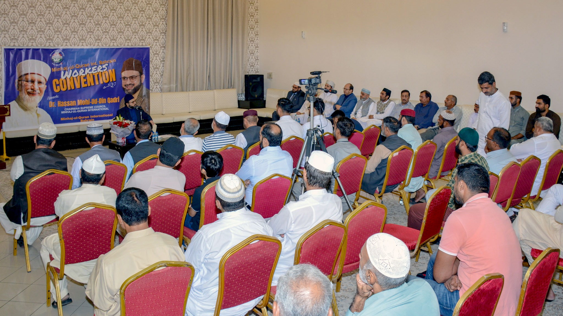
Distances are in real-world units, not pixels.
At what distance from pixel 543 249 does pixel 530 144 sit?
1.73m

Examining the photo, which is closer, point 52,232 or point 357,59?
point 52,232

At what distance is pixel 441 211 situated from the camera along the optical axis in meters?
3.07

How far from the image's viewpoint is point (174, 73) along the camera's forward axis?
9.66 metres

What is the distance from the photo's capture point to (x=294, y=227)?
2.54 metres

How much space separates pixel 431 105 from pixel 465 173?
5.47 metres

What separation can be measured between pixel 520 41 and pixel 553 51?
50 centimetres

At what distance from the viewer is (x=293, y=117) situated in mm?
8500

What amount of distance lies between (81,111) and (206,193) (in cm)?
604

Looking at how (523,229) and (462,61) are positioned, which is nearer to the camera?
(523,229)

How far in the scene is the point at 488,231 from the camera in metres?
2.15

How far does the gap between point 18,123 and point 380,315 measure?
746cm

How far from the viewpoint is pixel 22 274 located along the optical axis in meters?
3.32

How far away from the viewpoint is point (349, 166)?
12.6 ft

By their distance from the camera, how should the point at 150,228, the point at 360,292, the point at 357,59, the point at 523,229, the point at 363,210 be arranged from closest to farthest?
1. the point at 360,292
2. the point at 150,228
3. the point at 363,210
4. the point at 523,229
5. the point at 357,59

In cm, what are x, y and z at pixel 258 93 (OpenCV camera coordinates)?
(-57, -161, 1067)

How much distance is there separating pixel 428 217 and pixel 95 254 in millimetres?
2205

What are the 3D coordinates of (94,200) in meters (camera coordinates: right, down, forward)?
(-1.24, 0.29, 2.84)

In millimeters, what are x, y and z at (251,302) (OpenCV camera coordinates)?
(-164, 787, 2320)

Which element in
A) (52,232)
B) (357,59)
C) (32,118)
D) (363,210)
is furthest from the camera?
(357,59)

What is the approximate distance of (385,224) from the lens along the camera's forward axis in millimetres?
3189

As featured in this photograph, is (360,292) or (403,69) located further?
(403,69)

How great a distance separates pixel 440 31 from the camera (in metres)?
7.61
